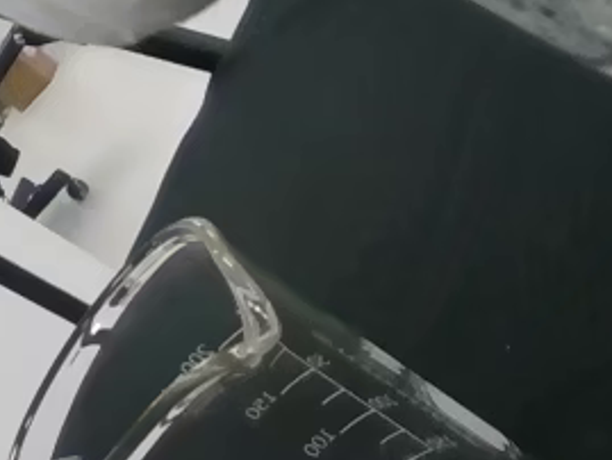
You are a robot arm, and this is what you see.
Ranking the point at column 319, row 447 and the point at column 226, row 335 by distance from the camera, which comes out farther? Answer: My answer is the point at column 226, row 335.
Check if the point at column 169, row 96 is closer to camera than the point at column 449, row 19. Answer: Nope
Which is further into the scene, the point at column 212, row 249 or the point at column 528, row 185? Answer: The farther one is the point at column 528, row 185.
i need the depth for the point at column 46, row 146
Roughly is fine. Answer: Approximately 604 centimeters.
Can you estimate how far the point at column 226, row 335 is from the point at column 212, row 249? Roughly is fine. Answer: Around 4 centimeters, point to point.
